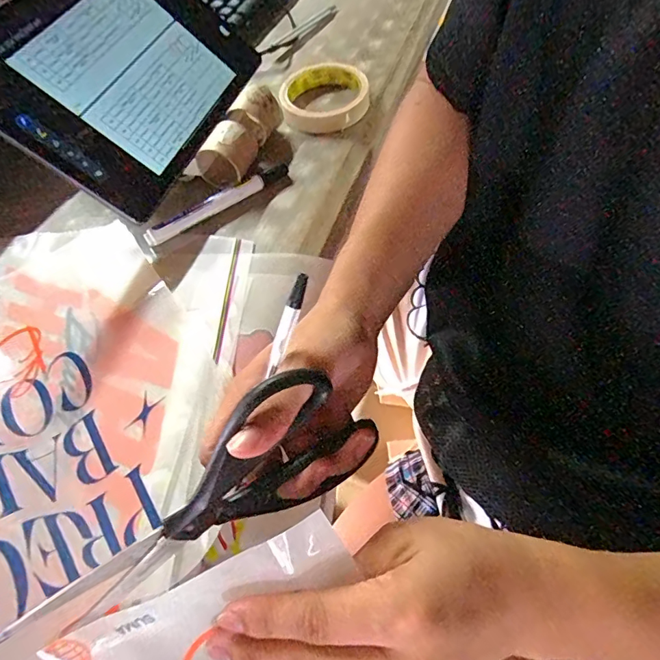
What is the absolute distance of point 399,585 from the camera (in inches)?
7.35

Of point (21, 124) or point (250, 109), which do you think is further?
point (250, 109)

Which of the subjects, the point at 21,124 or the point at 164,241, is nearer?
the point at 21,124

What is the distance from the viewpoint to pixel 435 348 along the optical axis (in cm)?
46.0

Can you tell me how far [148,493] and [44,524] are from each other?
0.056 m

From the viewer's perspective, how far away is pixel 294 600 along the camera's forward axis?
19.2 cm

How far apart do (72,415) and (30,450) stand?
32 millimetres

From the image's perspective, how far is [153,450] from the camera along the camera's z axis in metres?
0.303

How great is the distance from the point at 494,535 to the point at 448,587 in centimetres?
5.2

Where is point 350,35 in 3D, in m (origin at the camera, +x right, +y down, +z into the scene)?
(0.026, -0.373, 0.578)

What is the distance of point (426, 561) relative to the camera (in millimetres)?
200

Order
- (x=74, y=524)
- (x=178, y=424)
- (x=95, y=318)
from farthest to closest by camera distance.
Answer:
(x=95, y=318)
(x=178, y=424)
(x=74, y=524)

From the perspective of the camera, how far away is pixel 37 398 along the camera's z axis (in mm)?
326

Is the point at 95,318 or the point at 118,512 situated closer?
the point at 118,512

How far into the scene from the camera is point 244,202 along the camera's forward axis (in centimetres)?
42.1

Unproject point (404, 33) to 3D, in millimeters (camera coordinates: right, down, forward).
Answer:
(92, -363, 559)

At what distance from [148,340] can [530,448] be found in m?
0.332

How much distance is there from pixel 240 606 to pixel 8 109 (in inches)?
14.13

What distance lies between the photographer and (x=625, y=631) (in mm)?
222

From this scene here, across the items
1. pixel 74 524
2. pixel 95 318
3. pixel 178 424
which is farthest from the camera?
pixel 95 318

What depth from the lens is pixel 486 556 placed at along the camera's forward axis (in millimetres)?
215

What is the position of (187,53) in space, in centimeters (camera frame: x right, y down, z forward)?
(-13.5, -26.3, 43.3)

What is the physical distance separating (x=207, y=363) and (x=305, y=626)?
0.192 meters
